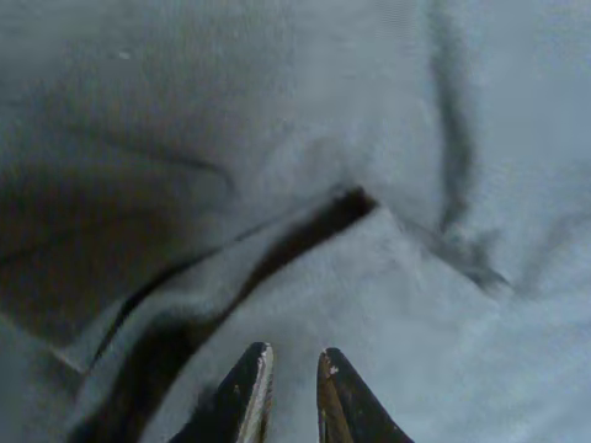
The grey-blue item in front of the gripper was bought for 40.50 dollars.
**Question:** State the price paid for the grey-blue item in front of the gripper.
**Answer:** 40.50 dollars

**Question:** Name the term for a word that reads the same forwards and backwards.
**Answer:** A palindrome

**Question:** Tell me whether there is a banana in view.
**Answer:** No, there isn't.

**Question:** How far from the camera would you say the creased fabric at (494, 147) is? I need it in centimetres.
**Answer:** around 17.3 centimeters

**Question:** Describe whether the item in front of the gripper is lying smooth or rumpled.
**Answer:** It is rumpled, with several folds and creases.

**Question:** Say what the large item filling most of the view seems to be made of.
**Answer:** It seems to be made of soft woven or knitted cloth.

